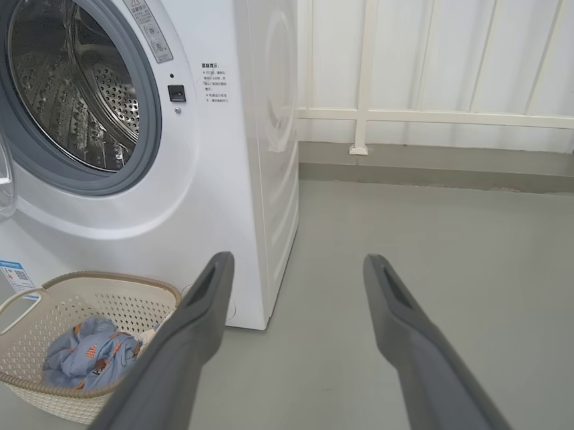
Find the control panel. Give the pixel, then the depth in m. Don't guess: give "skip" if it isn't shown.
skip
Where in the image do you see the basket, and how far from the camera (in m)? Don't guess: give "skip" if it isn't shown.
(61, 406), 0.432 metres
How far is it from point (32, 369) over to point (380, 244)?
Approximately 0.747 metres.
Report the point-to-point distance between point (446, 37) and point (95, 402).
Just about 1.229 metres.
